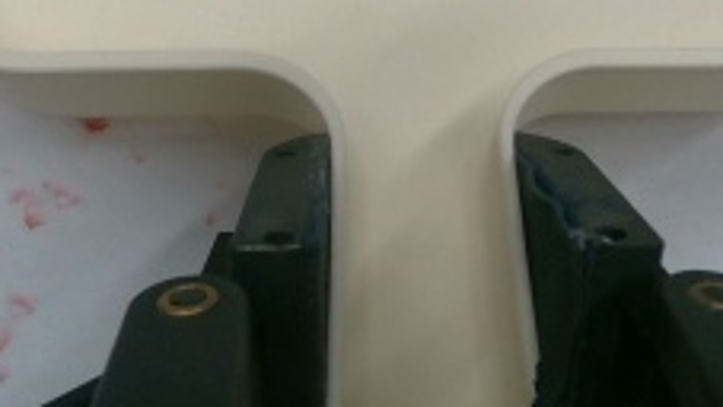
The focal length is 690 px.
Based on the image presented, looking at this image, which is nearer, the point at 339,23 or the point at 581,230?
the point at 581,230

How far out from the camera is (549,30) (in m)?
0.12

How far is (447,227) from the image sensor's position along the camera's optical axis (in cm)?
10.7

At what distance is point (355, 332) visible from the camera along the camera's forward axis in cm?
10.2

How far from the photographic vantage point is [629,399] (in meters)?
0.08

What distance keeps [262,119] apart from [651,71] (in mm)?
66

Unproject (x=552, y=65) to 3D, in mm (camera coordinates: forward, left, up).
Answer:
(103, -28, 20)

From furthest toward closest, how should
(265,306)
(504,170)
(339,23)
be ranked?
(339,23)
(504,170)
(265,306)

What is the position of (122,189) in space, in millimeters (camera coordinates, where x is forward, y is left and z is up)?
(131, 44, 3)

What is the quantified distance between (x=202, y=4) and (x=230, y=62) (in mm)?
29

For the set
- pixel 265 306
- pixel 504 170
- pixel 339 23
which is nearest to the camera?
pixel 265 306

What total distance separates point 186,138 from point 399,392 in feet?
0.21

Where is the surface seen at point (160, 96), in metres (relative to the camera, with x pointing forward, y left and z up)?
(0.109, 0.031, 0.016)

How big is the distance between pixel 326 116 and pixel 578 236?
42 mm

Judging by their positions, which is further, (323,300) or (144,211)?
(144,211)

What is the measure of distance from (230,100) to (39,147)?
4.7 cm

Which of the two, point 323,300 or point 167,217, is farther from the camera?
point 167,217

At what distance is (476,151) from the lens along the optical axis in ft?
0.37

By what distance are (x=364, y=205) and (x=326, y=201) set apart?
0.02m

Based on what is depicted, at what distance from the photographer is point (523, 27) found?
0.398ft

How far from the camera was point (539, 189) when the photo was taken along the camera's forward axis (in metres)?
0.09

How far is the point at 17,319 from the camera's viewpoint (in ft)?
0.41

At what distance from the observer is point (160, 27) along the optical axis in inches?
4.82
